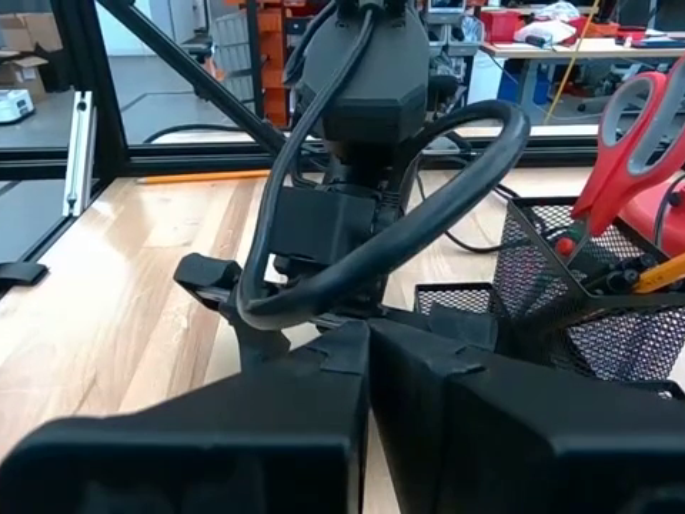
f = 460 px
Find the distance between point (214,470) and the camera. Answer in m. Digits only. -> 0.040
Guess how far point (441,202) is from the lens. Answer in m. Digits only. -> 0.090
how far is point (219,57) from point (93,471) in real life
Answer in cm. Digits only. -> 270.3
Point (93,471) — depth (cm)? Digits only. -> 3.9
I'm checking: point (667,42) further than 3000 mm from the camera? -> No
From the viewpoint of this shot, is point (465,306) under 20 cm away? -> No
